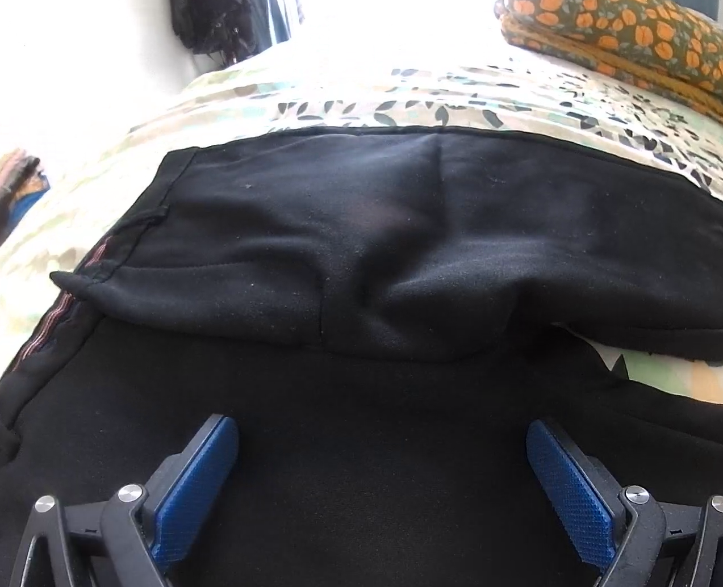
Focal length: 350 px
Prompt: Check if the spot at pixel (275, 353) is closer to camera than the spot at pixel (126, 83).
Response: Yes.

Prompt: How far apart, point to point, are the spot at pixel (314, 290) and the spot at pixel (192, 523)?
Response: 8.2 cm.

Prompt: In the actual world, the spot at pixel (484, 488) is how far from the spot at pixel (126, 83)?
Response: 227.5 cm.

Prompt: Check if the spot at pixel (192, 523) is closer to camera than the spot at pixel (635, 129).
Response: Yes.

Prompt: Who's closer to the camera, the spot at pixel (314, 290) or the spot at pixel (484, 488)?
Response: The spot at pixel (484, 488).

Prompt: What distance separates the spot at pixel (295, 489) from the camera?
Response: 8.6 cm.

